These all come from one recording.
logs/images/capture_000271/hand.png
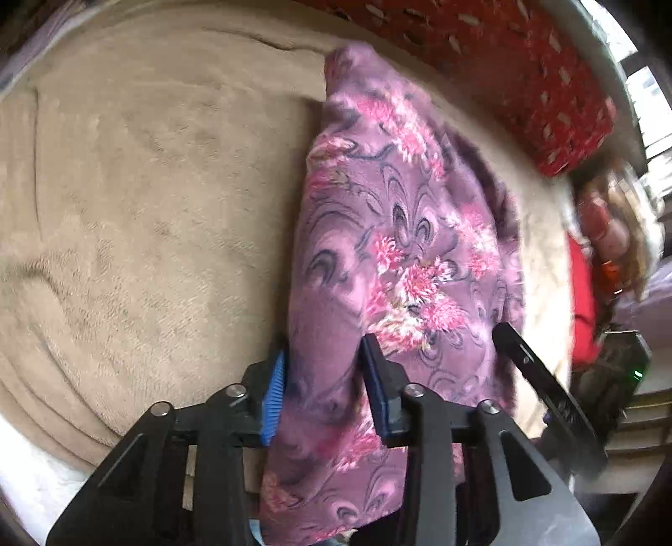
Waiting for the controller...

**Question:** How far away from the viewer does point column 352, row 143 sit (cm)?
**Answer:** The camera is separated from point column 352, row 143 by 11.9 centimeters.

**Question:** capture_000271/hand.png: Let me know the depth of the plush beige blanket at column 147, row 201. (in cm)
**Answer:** The plush beige blanket at column 147, row 201 is at a depth of 12.1 centimeters.

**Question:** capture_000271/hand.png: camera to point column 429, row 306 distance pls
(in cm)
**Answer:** Point column 429, row 306 appears at a camera distance of 14.4 centimeters.

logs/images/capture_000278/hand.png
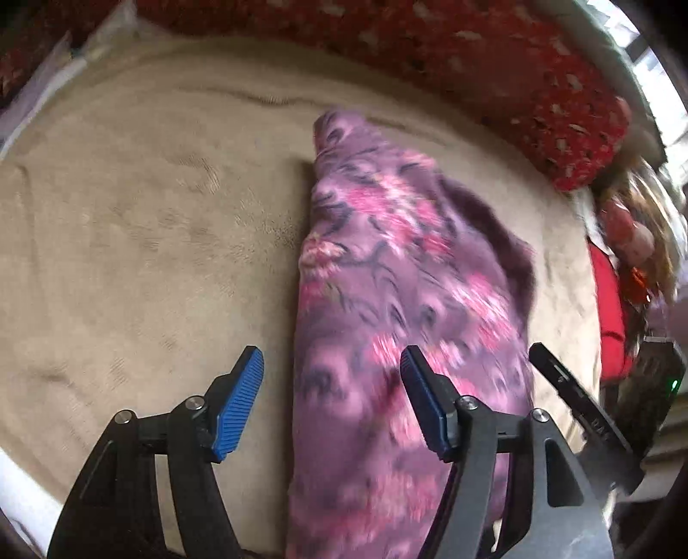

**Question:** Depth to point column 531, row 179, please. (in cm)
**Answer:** Looking through the camera, point column 531, row 179 is about 35.4 centimeters away.

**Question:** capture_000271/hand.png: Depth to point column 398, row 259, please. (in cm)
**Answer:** From the lens, point column 398, row 259 is about 13.3 centimeters away.

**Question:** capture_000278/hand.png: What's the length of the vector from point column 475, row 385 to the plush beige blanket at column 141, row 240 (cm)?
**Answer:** The estimated distance from the plush beige blanket at column 141, row 240 to point column 475, row 385 is 22.1 centimeters.

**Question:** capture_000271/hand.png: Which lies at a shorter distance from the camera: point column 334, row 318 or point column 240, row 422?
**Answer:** Checking point column 334, row 318 against point column 240, row 422, the one with less depth is point column 240, row 422.

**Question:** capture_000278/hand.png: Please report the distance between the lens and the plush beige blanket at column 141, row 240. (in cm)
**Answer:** From the look of it, the plush beige blanket at column 141, row 240 is 14.0 centimeters from the camera.

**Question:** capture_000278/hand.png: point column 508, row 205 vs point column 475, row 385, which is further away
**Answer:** When point column 508, row 205 and point column 475, row 385 are compared by camera distance, the farther is point column 508, row 205.

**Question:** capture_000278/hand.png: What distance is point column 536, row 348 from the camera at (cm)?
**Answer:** Along the camera's viewing axis, point column 536, row 348 is 14.2 centimeters out.

